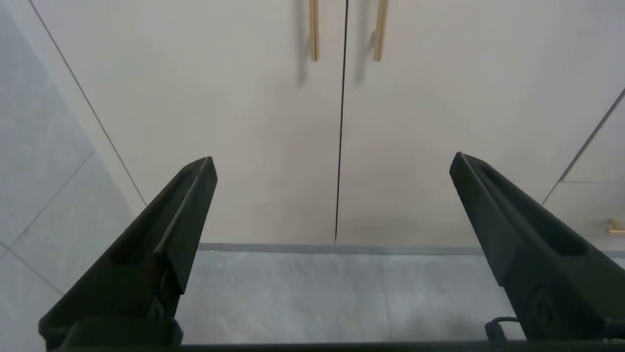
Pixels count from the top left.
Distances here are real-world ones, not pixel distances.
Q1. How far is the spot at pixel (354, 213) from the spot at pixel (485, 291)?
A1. 38.9cm

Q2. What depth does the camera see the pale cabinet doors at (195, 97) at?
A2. 46.5cm

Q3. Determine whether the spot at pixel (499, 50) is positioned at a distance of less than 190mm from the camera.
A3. no

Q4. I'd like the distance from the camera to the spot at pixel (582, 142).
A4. 51.5cm

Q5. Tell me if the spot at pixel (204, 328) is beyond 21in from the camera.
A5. yes

